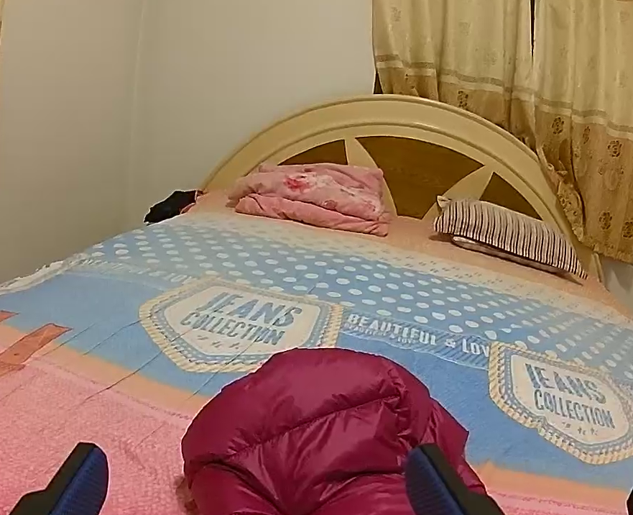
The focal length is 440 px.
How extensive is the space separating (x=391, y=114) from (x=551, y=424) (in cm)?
152.5

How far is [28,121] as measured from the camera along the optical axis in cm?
141.6

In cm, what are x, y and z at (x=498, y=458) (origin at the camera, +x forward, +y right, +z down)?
(46.1, 22.7, 22.8)

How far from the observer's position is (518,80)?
1.669m

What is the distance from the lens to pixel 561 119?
168.5cm

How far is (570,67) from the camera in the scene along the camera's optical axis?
1589mm

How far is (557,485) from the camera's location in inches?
16.73

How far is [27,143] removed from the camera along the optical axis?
4.720 ft

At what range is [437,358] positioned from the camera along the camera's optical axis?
27.00 inches

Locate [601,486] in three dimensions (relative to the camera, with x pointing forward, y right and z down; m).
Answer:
(0.425, 0.379, 0.265)

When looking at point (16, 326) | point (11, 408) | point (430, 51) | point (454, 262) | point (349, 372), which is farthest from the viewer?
point (430, 51)

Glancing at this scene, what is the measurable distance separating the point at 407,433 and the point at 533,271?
1368mm

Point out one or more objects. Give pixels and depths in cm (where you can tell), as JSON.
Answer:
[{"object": "folded pink quilt", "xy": [316, 196], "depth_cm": 152.8}, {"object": "headboard", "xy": [393, 134], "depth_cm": 184.0}, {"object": "striped pillow", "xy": [509, 236], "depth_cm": 153.8}, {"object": "bed", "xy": [34, 479]}]

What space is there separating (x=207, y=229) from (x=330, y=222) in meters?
0.429

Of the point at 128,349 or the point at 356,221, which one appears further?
the point at 356,221

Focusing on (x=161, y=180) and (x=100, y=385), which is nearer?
(x=100, y=385)

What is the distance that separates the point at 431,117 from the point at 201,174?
3.607 feet

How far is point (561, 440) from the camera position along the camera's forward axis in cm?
51.3
